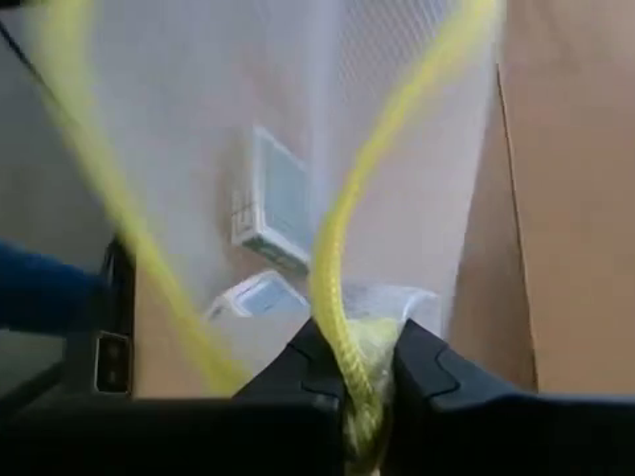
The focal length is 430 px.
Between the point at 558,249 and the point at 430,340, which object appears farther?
the point at 558,249

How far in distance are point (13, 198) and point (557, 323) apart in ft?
4.493

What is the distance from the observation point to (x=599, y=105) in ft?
1.314

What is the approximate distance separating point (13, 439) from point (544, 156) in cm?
42.6

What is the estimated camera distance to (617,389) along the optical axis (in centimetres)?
31.1

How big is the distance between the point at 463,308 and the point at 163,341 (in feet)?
0.780

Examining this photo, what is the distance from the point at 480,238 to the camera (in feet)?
1.176

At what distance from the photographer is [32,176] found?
123.0cm

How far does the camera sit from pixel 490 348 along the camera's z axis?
1.068 ft

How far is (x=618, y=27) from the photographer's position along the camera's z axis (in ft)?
1.423

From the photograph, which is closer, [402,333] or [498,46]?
[402,333]

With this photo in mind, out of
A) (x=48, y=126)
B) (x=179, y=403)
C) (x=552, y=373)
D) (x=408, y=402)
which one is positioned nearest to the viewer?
(x=179, y=403)

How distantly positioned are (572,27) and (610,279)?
0.879ft

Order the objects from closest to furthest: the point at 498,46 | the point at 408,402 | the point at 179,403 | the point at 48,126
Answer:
the point at 179,403, the point at 408,402, the point at 498,46, the point at 48,126

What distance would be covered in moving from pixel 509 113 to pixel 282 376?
0.410m

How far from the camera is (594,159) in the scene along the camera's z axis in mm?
380

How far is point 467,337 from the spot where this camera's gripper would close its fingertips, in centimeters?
25.1

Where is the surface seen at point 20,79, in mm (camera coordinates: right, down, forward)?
(-962, -512, 1377)

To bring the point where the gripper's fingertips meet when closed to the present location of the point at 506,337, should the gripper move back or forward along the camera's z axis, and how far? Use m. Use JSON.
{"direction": "forward", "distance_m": 0.219}

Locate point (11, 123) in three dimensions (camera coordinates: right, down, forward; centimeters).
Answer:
(-94.6, -35.3, 131.4)

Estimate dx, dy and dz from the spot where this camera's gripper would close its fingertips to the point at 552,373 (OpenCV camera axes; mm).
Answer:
(164, 82, 208)

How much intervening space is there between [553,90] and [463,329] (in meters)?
0.253

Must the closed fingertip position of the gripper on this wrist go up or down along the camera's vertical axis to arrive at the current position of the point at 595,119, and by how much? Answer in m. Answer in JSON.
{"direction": "up", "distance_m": 0.128}

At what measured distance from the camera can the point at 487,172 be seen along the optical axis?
38.0cm

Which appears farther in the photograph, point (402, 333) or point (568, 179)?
point (568, 179)

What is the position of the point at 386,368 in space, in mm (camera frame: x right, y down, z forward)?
(12, 23, 75)

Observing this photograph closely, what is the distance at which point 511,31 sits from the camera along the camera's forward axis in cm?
43.8
